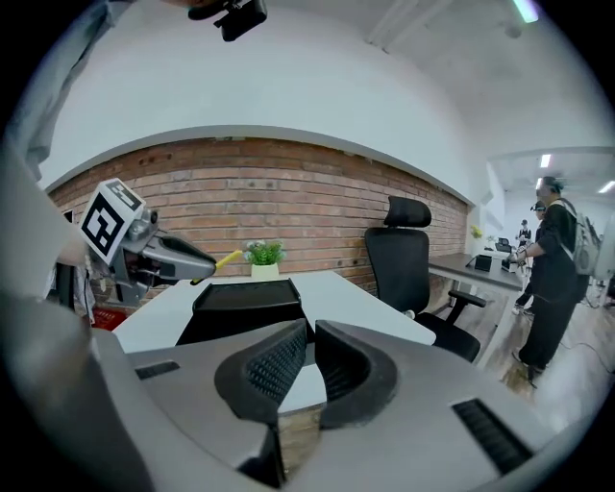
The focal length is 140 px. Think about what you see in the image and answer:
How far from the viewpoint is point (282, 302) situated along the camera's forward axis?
0.326 meters

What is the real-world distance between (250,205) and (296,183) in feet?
0.853

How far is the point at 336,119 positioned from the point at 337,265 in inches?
31.42

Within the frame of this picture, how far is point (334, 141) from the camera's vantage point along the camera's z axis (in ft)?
2.094

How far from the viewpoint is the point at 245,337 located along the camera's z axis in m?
0.073

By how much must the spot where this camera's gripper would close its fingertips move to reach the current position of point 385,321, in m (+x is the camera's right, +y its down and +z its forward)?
(0.213, 0.147, 0.243)

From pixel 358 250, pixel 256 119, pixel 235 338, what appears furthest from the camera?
pixel 358 250

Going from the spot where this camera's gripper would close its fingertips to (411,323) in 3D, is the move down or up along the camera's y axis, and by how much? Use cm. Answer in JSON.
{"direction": "down", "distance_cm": 15.0}

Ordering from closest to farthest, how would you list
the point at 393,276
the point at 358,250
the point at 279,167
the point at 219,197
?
the point at 219,197 < the point at 279,167 < the point at 393,276 < the point at 358,250

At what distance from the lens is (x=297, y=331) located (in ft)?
0.328

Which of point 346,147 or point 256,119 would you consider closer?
point 256,119

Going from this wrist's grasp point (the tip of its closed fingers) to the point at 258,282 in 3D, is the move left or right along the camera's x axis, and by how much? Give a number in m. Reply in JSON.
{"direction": "left", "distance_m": 0.150}

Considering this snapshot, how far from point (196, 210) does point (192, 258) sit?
0.592 m

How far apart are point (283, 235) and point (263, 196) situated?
0.726 feet

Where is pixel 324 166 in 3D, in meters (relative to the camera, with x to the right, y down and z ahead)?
(0.078, -0.456, 0.749)

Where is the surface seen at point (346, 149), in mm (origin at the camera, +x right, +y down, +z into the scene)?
(201, -552, 710)

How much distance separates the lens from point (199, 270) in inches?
6.96

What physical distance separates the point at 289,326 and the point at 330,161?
0.864 meters

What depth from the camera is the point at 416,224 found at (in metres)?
0.782

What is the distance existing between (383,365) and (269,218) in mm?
722

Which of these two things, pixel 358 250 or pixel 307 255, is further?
pixel 358 250

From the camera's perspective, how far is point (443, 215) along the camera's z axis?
1197mm

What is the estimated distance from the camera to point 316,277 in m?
0.736

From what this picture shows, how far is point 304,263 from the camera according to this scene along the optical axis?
785 millimetres

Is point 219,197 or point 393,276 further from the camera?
point 393,276

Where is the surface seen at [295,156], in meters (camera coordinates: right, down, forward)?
(-0.078, -0.488, 0.694)

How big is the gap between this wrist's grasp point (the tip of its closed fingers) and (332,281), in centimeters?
58.9
